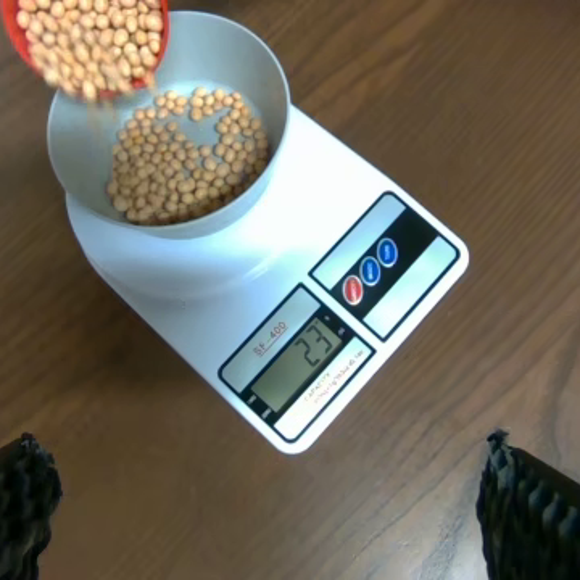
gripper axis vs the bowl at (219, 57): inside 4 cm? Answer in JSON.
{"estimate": false}
